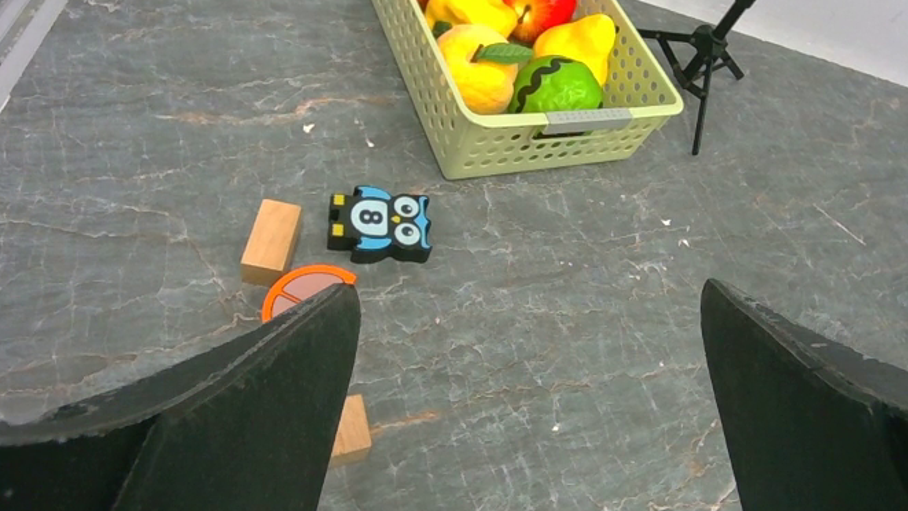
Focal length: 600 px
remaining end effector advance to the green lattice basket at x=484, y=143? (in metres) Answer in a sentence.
The along-axis distance from the fingertips to the green lattice basket at x=484, y=143 works out to 0.244 metres.

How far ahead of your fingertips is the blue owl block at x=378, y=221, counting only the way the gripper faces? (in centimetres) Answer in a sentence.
The approach depth from the fingertips to the blue owl block at x=378, y=221 is about 18.1 centimetres.

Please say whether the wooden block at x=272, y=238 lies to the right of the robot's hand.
No.

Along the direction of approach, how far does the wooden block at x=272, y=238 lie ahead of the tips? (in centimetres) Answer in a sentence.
The approach-axis offset between the TCP and the wooden block at x=272, y=238 is 14.7 centimetres.

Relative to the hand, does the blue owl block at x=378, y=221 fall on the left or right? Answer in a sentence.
The lateral correction needed for the blue owl block at x=378, y=221 is to the left.

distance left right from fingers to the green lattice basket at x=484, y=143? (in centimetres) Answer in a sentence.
The off-center distance of the green lattice basket at x=484, y=143 from the gripper centerline is 3.5 centimetres left.

